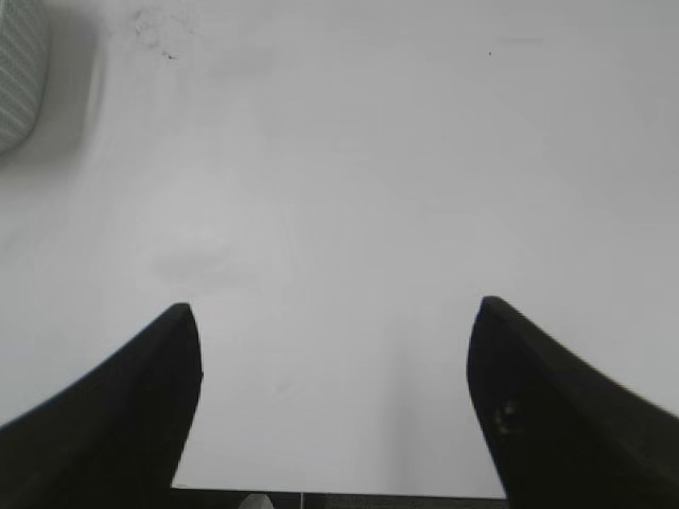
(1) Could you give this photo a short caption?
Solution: Open gripper above a mostly bare white surface
(2) is point (636, 293) closer than 0.7m to the camera
Solution: yep
(3) The basket at (16, 74) to point (131, 124), how far?
Solution: 0.075m
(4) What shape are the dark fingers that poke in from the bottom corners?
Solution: They look like tapered wedges with rounded tips.
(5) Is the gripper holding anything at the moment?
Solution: No, nothing
(6) So how far away from us is point (480, 60) in this picture?
Solution: 0.357m
(7) Depth reading at the basket at (16, 74)?
Solution: 0.338m
